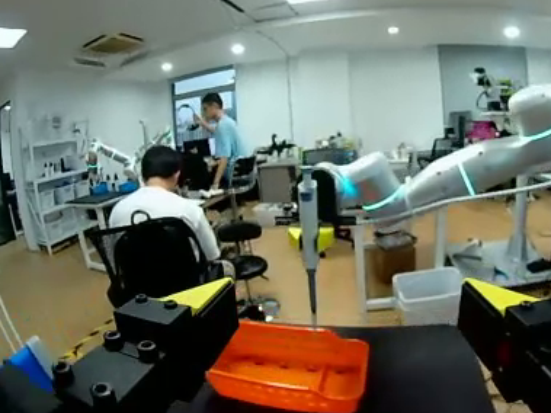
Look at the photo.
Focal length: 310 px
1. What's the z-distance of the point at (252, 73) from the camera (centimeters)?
About 521.4cm from the camera.
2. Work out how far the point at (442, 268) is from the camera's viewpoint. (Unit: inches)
It's about 66.3in away.
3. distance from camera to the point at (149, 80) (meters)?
That's 5.654m.
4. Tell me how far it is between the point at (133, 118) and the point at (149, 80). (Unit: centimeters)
I'd say 95.7cm.
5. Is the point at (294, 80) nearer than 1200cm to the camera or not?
Yes.
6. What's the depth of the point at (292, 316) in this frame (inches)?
That's 81.2in.
